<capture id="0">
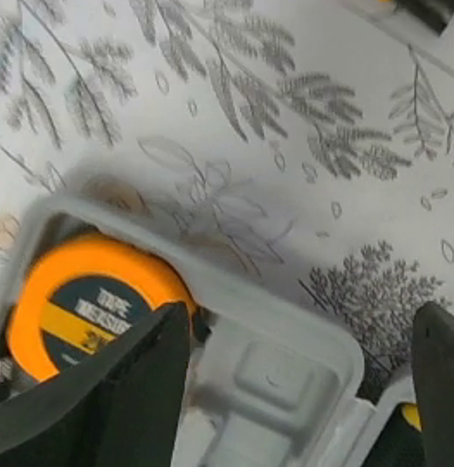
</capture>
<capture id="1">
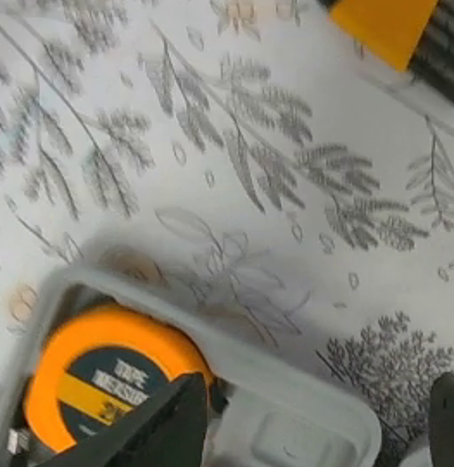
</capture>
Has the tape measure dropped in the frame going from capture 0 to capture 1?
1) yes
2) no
1
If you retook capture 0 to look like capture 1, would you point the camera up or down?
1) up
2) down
1
